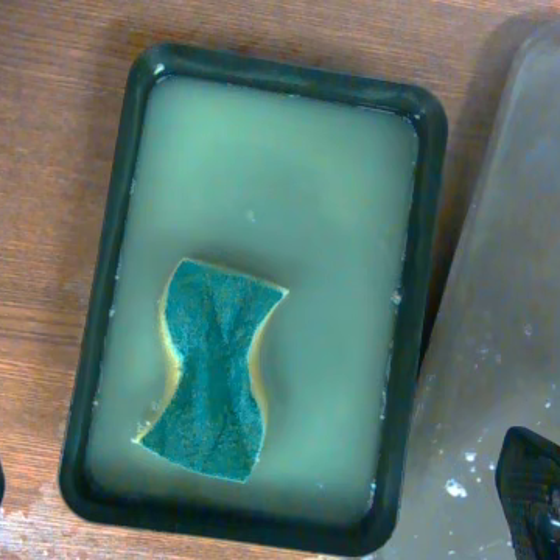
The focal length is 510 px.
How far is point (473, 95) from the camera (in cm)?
34.1
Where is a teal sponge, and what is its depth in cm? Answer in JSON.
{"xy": [213, 366], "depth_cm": 28.7}
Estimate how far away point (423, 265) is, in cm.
30.1
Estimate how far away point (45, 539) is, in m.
0.304
